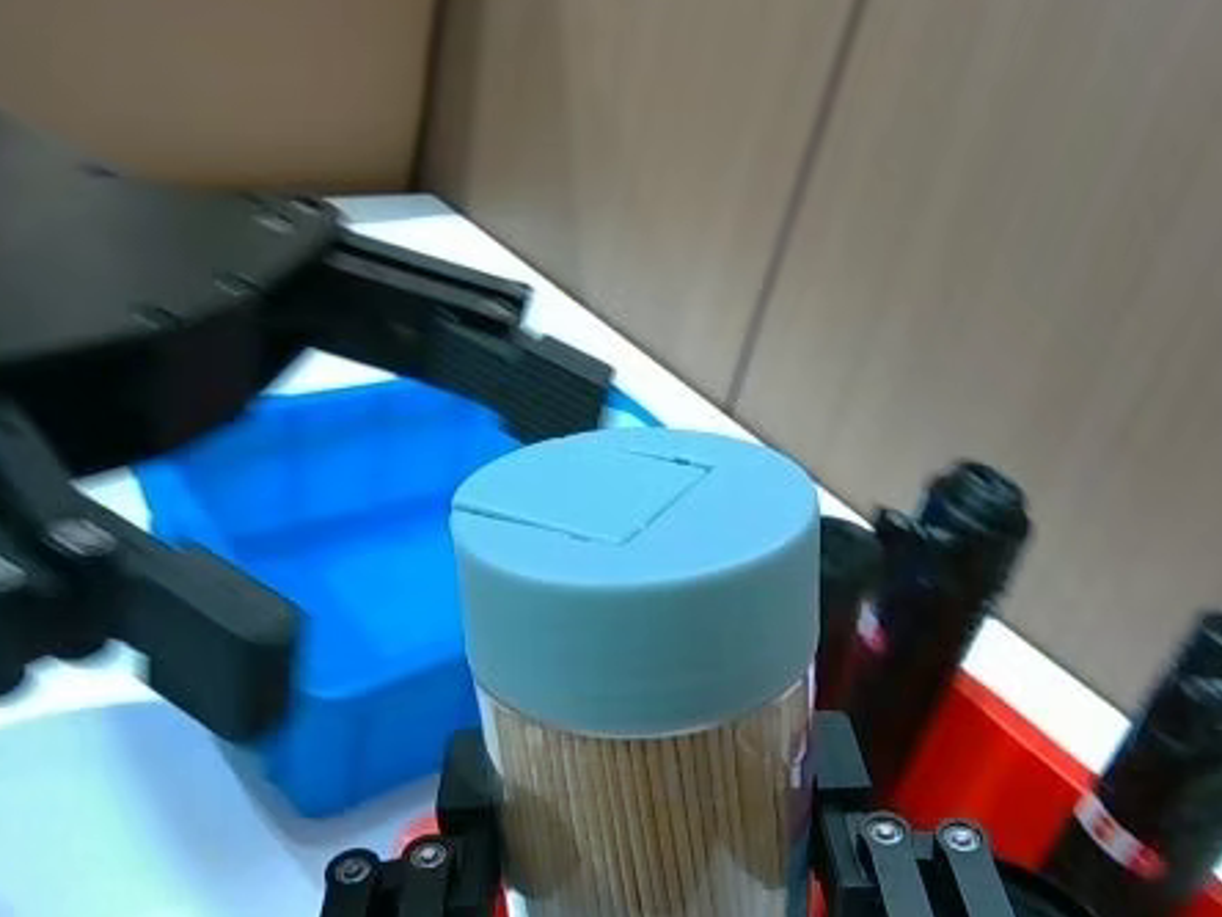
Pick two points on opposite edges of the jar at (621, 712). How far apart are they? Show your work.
Actual span: about 4.0 cm
Edges: (484, 722), (808, 700)
Span in the image = sqrt((808 - 484)^2 + (722 - 700)^2) = 325 px
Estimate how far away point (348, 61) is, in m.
0.852
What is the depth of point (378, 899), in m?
0.136
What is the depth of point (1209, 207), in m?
0.484
